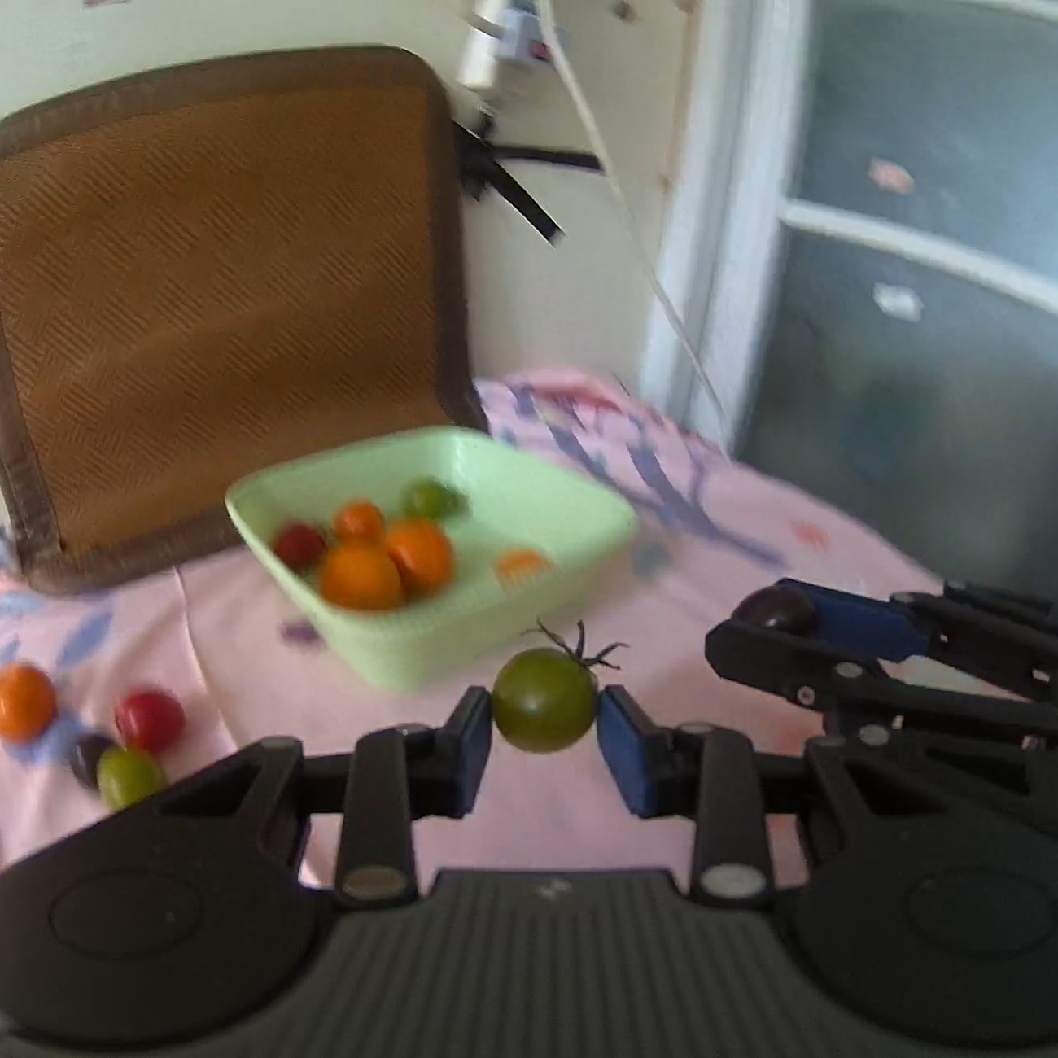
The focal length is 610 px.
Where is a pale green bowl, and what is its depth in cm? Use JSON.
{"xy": [507, 627], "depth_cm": 27.0}
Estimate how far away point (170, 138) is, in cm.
25.3
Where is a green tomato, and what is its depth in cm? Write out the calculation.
Location: (544, 698)
Endpoints: (544, 647), (544, 753)
Apparent size = 753 - 647 = 106 px
Real size ~ 2.6 cm
Depth = focal length * real size / apparent size = 610 * 2.6 / 106 = 15.0 cm
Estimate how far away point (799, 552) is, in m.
0.40
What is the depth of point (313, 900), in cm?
5.4
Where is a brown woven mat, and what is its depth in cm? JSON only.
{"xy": [214, 310], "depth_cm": 33.5}
